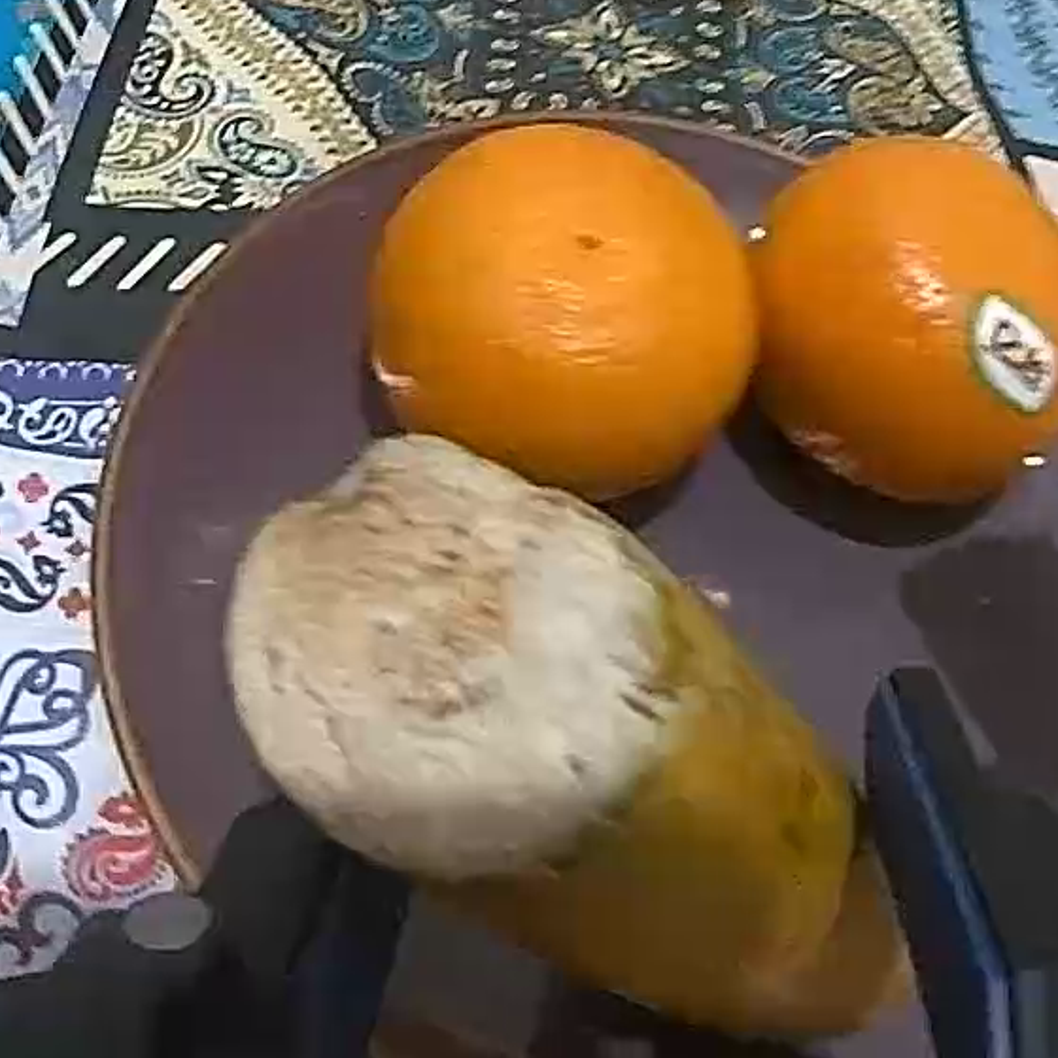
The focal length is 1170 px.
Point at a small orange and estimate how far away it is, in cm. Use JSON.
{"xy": [924, 301], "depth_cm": 18.2}
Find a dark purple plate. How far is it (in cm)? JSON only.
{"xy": [1040, 599], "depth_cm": 21.4}
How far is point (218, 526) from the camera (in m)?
0.169
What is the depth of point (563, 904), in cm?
8.5
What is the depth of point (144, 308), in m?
0.194
